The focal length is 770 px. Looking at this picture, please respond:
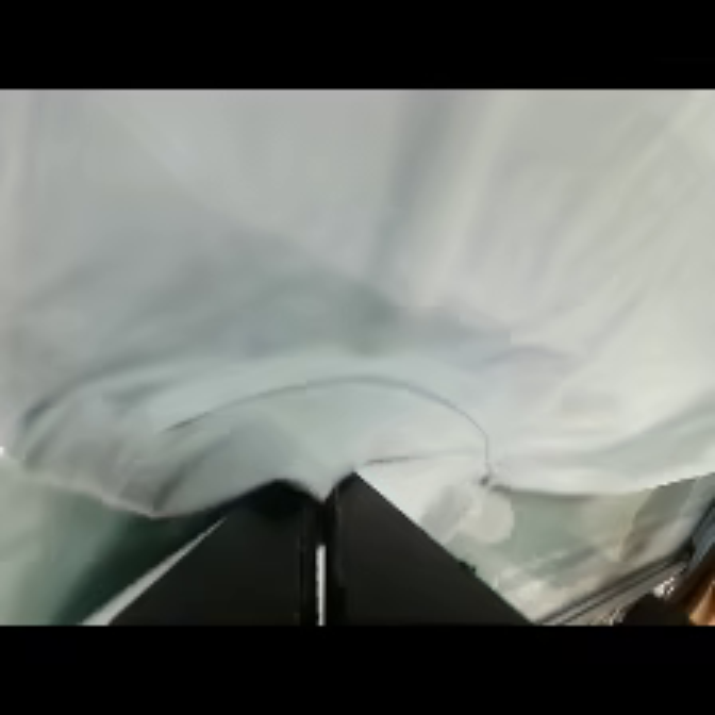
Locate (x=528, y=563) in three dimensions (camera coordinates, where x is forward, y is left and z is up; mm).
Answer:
(464, -118, -117)

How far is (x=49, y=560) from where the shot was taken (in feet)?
0.61

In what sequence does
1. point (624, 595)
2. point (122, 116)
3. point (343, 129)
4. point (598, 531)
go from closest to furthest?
point (122, 116)
point (343, 129)
point (598, 531)
point (624, 595)

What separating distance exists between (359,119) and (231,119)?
0.03m

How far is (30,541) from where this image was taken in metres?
0.18

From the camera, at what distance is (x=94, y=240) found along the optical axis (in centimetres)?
15.1

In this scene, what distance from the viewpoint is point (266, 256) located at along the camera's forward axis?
0.18m

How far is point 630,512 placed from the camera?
578 millimetres

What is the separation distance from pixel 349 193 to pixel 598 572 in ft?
1.65

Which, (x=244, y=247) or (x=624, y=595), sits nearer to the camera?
(x=244, y=247)

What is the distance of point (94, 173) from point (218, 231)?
1.26 inches

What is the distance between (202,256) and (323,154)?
36 millimetres

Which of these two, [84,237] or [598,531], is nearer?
[84,237]

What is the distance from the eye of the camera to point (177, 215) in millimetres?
160

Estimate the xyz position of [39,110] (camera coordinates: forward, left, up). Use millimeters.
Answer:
(132, 50, 45)

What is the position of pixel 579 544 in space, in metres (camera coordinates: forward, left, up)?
(0.521, -0.168, -0.119)

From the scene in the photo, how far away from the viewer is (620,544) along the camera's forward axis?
1.985 feet

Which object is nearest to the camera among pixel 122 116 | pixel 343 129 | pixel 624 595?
pixel 122 116

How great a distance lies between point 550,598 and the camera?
539 mm

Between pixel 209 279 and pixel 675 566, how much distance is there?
2.439 ft

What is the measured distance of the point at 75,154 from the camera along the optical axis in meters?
0.14

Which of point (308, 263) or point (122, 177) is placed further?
point (308, 263)

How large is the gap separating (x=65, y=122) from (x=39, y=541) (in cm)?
9.8
